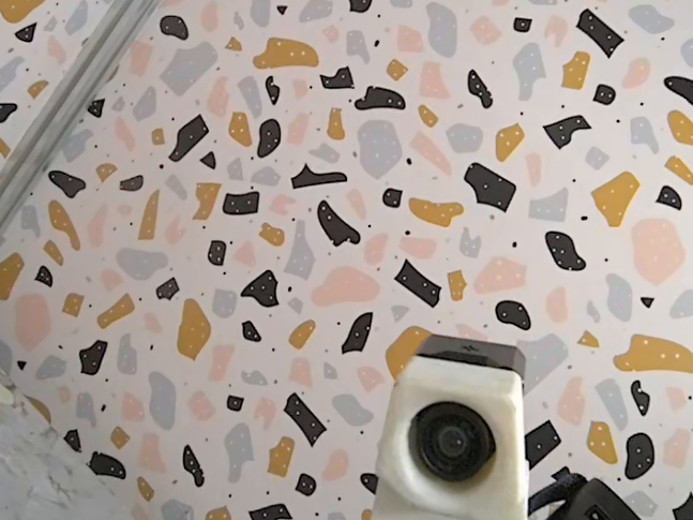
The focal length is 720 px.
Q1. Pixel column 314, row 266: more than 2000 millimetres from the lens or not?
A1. no

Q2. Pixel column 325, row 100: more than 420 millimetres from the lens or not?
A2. yes

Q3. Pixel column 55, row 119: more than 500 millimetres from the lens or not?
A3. yes

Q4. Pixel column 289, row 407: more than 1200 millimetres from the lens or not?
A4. no

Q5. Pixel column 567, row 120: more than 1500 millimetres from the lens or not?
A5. no

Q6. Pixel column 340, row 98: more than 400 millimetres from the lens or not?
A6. yes

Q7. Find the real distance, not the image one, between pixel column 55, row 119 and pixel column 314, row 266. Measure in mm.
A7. 351

